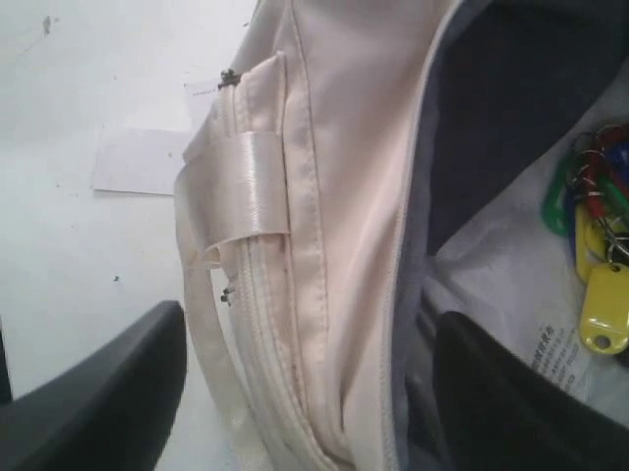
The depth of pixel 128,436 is 0.08 m.
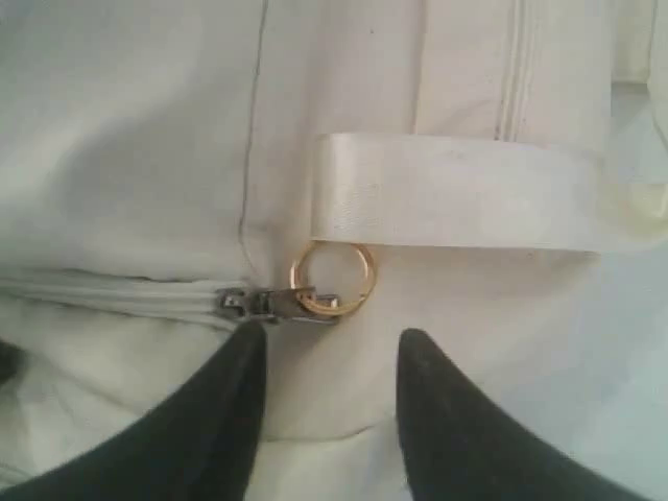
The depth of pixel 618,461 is 0.23 m.
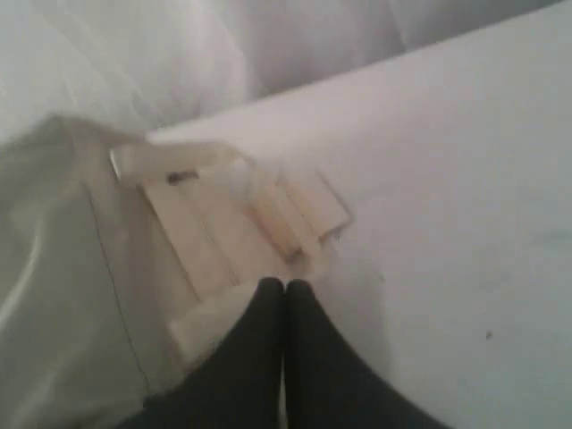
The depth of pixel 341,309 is 0.41 m.
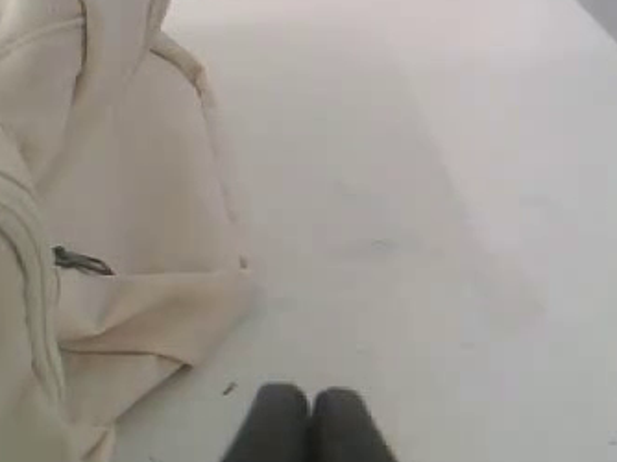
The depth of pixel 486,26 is 0.60 m.
